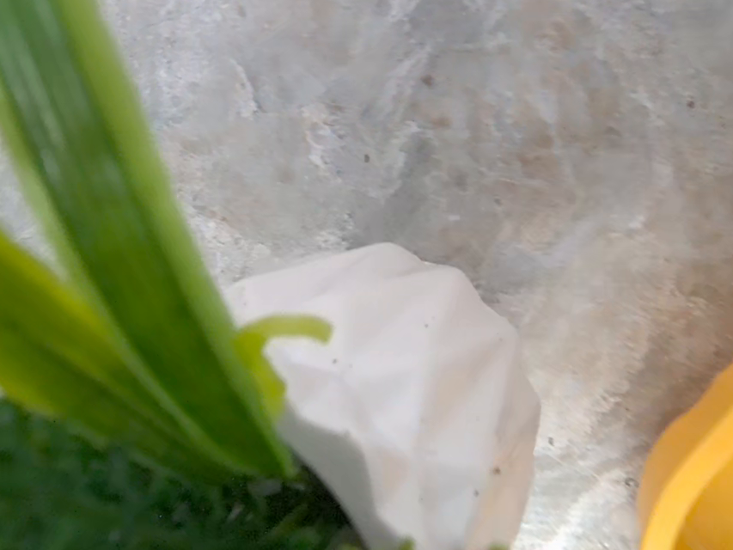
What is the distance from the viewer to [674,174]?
214 mm

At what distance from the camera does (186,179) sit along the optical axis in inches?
10.52

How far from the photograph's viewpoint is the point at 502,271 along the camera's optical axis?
0.760 ft

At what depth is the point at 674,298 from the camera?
0.21m

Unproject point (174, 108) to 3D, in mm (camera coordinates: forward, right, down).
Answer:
(269, -83, -69)

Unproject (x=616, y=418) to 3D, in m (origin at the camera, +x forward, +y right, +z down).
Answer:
(0.221, 0.100, 0.053)

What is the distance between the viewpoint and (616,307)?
8.66 inches

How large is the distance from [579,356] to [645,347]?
2.6 centimetres

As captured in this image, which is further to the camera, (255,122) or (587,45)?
(255,122)

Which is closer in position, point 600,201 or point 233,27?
point 600,201

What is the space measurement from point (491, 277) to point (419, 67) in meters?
0.09

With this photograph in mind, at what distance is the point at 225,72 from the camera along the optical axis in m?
0.26

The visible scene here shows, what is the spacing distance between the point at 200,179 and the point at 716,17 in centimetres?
22.3

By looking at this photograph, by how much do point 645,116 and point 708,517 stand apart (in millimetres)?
148

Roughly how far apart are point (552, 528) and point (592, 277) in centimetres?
9.6

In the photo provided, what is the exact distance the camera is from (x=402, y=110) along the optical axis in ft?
0.79

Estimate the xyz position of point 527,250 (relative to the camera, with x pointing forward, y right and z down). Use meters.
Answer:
(0.229, 0.066, -0.009)

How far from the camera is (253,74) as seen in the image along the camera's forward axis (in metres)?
0.26

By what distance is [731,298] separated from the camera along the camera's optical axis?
8.22 inches

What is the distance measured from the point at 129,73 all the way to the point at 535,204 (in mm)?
189
